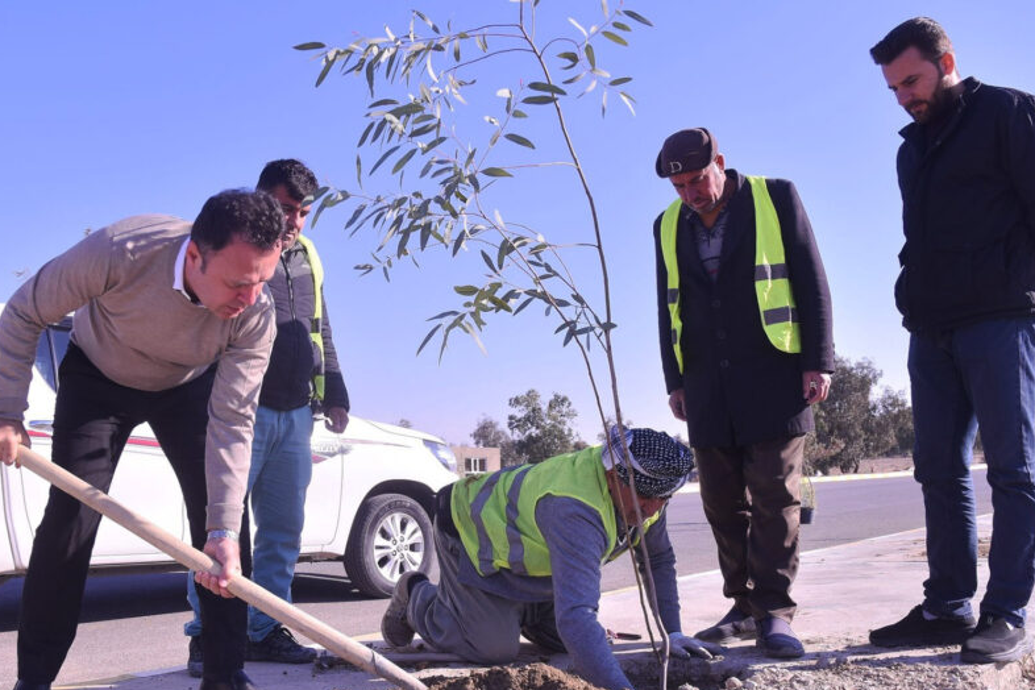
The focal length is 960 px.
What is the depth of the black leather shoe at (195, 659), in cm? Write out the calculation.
Edge pixels: (195, 635), (194, 677)
Actual span parallel to the image plane ~ 16.0 cm
Apparent span = sqrt((195 - 194)**2 + (677 - 635)**2) = 42 px
Distance = focal length * actual span / apparent span = 960 * 16.0 / 42 = 365.7 cm
